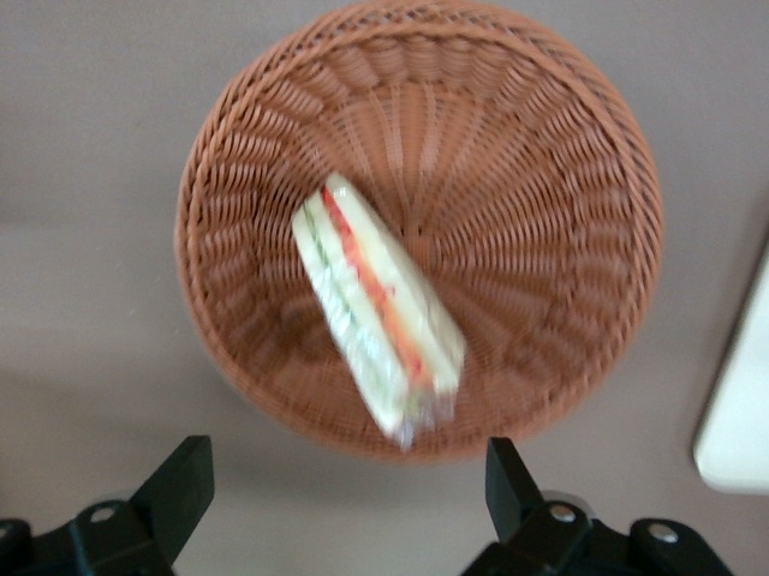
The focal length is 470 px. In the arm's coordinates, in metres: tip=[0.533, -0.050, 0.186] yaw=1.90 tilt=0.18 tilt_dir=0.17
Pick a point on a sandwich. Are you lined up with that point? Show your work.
Sandwich: at (377, 312)
Where the gripper would land: (368, 336)
Offset right in the image ≈ 0.005 m
Offset up in the image ≈ 0.011 m
Image right, in the arm's axes = (cos(yaw), sin(yaw)) = (cos(1.90), sin(1.90)) = (-0.323, 0.946)
Image up, in the arm's axes = (-sin(yaw), cos(yaw)) = (-0.946, -0.323)
Move = offset right * image right + offset up * image up = 0.005 * (-0.323, 0.946) + 0.011 * (-0.946, -0.323) = (-0.012, 0.001) m
Target = tip + move = (0.533, -0.050) + (-0.012, 0.001) = (0.521, -0.049) m
Length of the move = sqrt((-0.012)^2 + 0.001^2) = 0.012 m
Lined up (within 0.02 m)? 0.012 < 0.02, so yes
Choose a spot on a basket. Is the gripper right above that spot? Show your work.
Basket: at (541, 144)
Where the gripper would land: (368, 336)
Offset right in the image ≈ 0.106 m
Offset up in the image ≈ 0.094 m
Image right, in the arm's axes = (cos(yaw), sin(yaw)) = (cos(1.90), sin(1.90)) = (-0.323, 0.946)
Image up, in the arm's axes = (-sin(yaw), cos(yaw)) = (-0.946, -0.323)
Move = offset right * image right + offset up * image up = 0.106 * (-0.323, 0.946) + 0.094 * (-0.946, -0.323) = (-0.123, 0.070) m
Target = tip + move = (0.533, -0.050) + (-0.123, 0.070) = (0.410, 0.020) m
Length of the move = sqrt((-0.123)^2 + 0.070^2) = 0.142 m
Lined up (within 0.02 m)? 0.142 >= 0.02, so no
